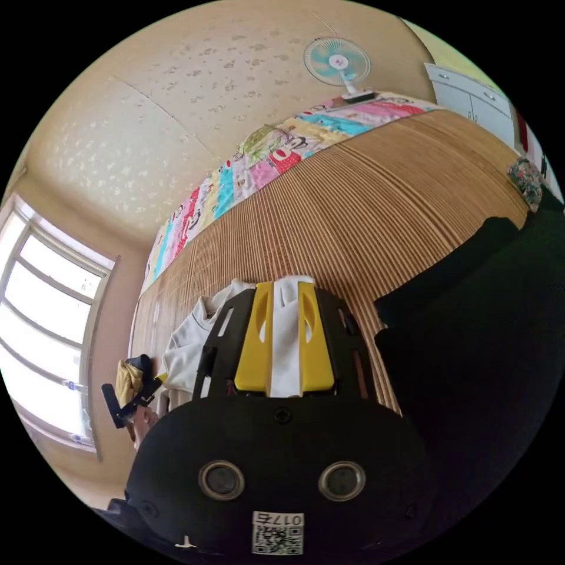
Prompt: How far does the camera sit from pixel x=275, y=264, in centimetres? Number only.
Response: 40.8

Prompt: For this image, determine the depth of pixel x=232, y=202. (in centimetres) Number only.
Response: 70.3

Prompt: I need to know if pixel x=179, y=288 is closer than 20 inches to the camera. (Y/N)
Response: N

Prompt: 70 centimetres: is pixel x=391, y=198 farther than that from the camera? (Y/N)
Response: N

